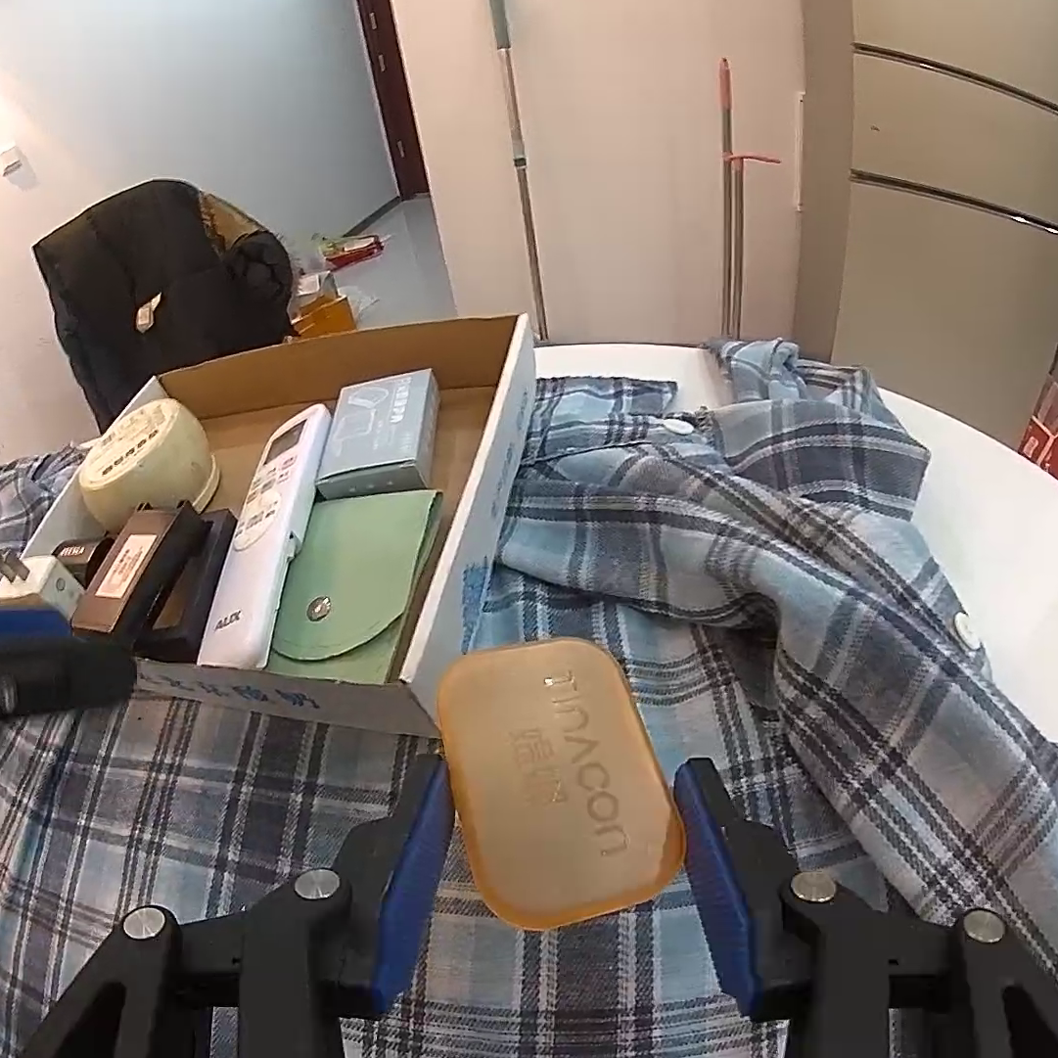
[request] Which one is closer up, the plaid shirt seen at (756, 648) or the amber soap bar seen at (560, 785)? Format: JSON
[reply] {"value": "amber soap bar"}
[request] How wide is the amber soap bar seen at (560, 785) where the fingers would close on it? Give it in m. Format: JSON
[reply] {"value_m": 0.040}
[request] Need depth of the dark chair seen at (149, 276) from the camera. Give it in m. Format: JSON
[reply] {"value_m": 0.991}
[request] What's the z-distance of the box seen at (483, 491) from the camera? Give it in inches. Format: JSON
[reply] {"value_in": 7.6}
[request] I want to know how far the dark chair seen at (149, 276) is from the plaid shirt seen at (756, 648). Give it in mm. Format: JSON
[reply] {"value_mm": 1522}
